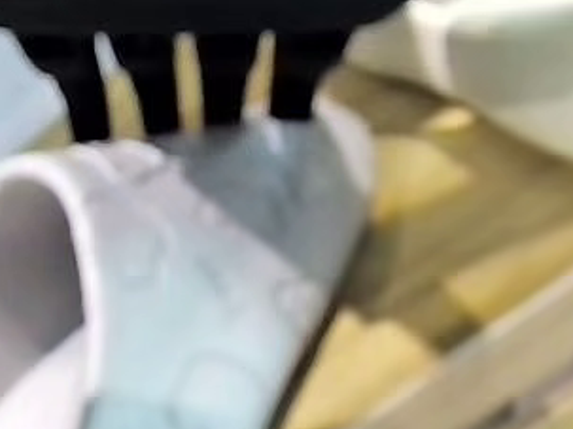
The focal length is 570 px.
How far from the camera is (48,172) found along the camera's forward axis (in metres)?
0.09

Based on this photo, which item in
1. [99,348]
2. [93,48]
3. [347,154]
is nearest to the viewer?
[99,348]

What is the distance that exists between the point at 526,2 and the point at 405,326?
0.09 metres

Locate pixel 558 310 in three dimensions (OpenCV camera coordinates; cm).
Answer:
(4.9, 1.7, 11.5)

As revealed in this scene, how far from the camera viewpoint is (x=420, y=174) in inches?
5.98

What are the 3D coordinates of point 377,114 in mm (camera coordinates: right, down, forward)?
(27, -31, 176)

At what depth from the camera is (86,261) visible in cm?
8.3

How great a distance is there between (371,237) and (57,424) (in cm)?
8.2

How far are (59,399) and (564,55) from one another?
12.0cm

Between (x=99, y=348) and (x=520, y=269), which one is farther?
(x=520, y=269)

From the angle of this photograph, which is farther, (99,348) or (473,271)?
(473,271)

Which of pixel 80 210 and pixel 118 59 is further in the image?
pixel 118 59

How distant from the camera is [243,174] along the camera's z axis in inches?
4.36

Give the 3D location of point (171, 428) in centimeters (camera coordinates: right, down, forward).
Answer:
(-1.8, 3.1, 8.8)

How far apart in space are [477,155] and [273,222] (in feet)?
0.20

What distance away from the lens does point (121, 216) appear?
8.8 centimetres

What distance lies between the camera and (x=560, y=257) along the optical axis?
0.384ft

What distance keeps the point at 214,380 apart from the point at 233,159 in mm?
42

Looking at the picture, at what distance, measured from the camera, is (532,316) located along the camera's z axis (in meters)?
0.12

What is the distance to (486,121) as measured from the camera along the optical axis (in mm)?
146

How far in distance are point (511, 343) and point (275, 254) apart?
0.156 feet

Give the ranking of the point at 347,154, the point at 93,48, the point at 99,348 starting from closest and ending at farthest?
1. the point at 99,348
2. the point at 93,48
3. the point at 347,154

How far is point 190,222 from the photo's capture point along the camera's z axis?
0.10 m
